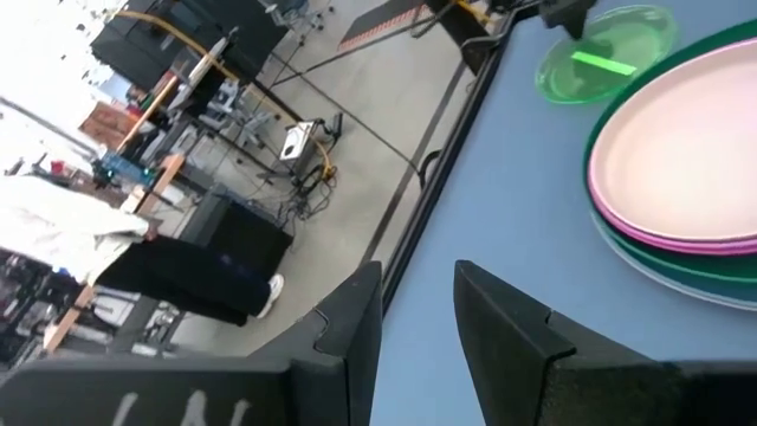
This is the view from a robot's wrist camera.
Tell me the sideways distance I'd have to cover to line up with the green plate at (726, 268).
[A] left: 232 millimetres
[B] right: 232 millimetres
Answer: B
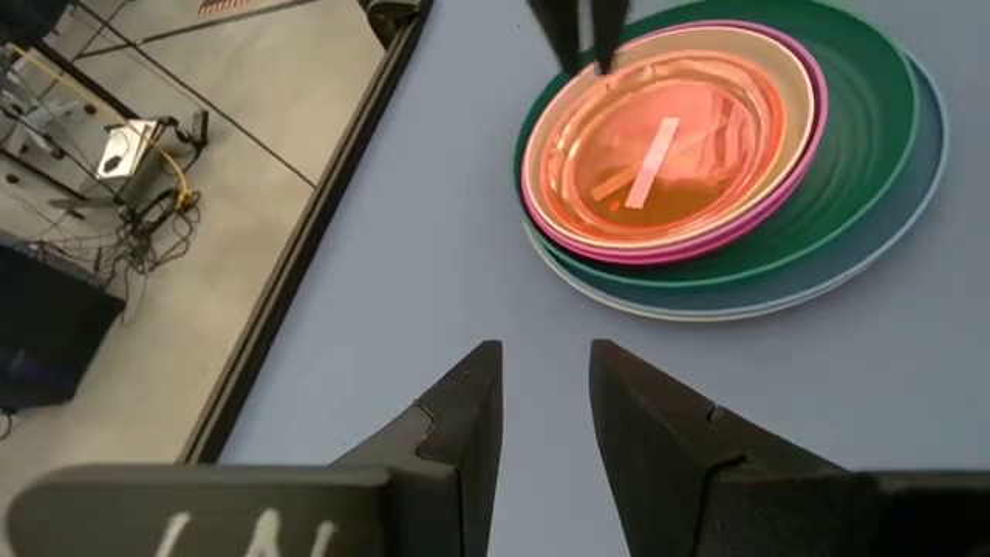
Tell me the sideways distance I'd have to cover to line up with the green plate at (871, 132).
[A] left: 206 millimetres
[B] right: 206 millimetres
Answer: B
